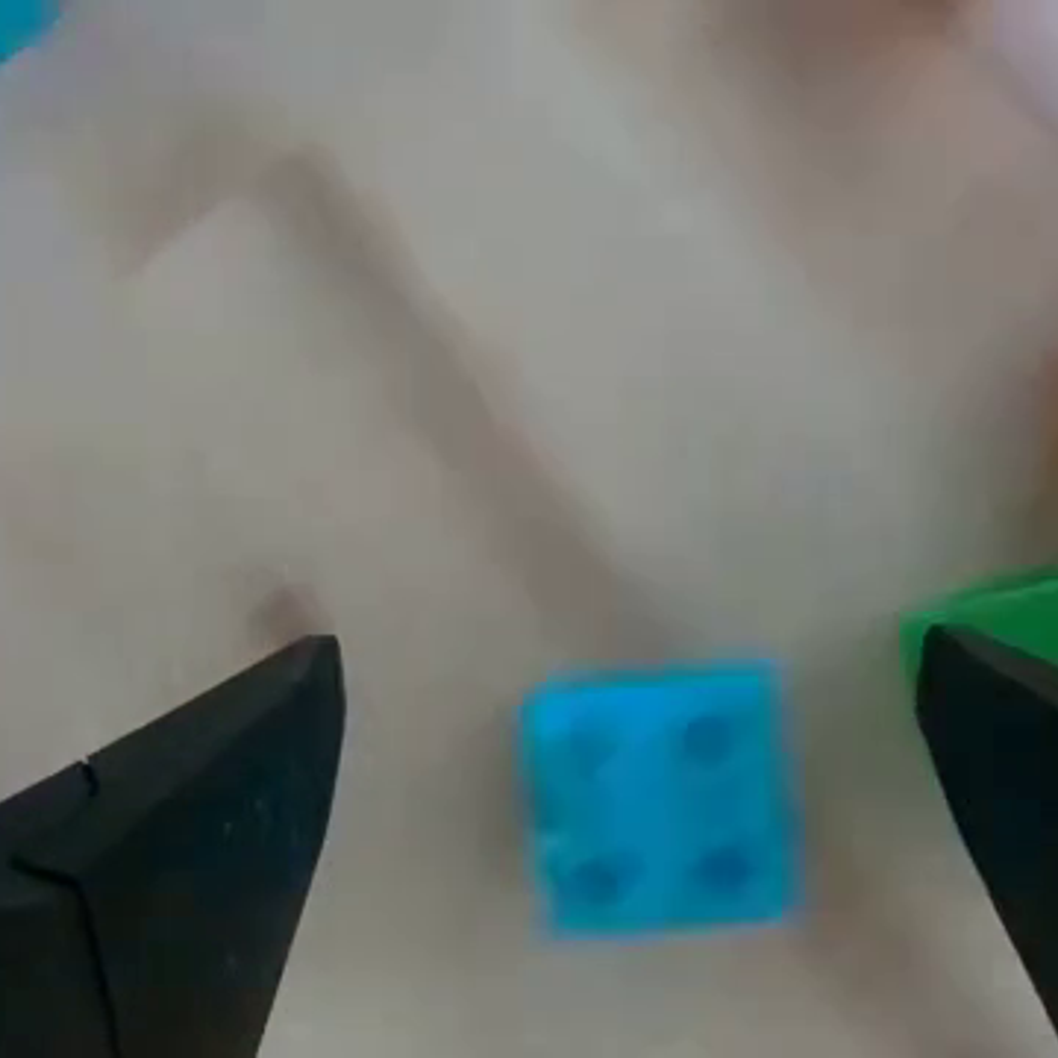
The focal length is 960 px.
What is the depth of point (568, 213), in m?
0.132
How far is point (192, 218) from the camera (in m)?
0.137
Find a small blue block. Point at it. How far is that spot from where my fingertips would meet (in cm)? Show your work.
Where the fingertips would meet: pixel (658, 684), depth ≈ 10.9 cm
Small blue block: pixel (662, 794), depth ≈ 10.6 cm
Ahead = object depth - fingertip depth = 10.6 - 10.9 = -0.3 cm
Right of the fingertips ≈ 0.0 cm
Down from the fingertips ≈ 1.2 cm
Straight-line distance = √(ahead² + right² + down²) = √((-0.3)² + 0.0² + 1.2²) = 1.2 cm
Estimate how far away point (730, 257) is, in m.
0.130
